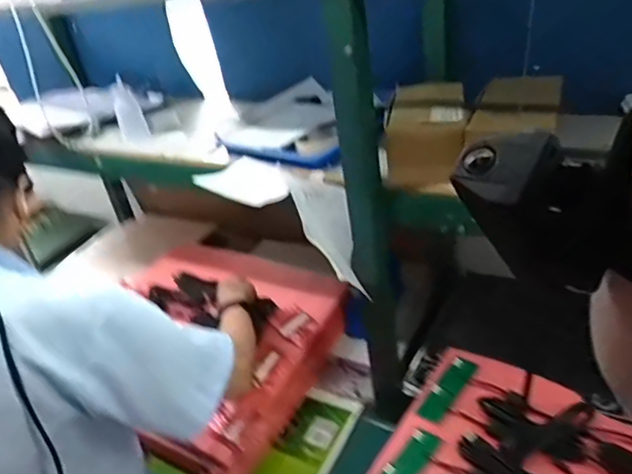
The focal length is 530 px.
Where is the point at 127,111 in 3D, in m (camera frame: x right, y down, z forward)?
(-0.372, -0.248, 1.030)

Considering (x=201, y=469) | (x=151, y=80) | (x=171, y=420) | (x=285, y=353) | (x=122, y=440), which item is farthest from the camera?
(x=151, y=80)

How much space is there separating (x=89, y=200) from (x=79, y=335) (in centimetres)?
127.5

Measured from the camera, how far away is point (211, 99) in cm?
119.4

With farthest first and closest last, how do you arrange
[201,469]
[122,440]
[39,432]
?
[201,469]
[122,440]
[39,432]

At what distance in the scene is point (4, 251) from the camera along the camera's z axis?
0.659 metres

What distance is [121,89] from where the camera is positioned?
1015 millimetres

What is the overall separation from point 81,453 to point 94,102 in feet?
2.823

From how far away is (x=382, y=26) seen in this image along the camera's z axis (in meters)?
0.930

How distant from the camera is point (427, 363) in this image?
3.427 ft

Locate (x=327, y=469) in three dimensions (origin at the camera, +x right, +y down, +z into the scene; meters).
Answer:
(0.020, 0.398, 0.905)

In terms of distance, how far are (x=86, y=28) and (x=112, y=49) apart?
10.1cm

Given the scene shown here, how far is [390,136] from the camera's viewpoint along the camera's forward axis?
2.280ft

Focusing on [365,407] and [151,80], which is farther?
[151,80]

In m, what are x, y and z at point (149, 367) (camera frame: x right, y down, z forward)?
(-0.209, 0.164, 0.660)

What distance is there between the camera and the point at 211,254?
1281 mm

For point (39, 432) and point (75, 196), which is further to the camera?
point (75, 196)

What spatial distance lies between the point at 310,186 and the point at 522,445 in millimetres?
477

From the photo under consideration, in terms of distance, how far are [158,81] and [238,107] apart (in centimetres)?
20.7

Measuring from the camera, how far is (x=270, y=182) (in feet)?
2.622

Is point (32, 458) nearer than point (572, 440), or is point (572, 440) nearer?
point (32, 458)

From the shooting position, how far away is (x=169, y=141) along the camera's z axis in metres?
1.014

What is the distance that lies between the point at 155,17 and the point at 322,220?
2.136 feet
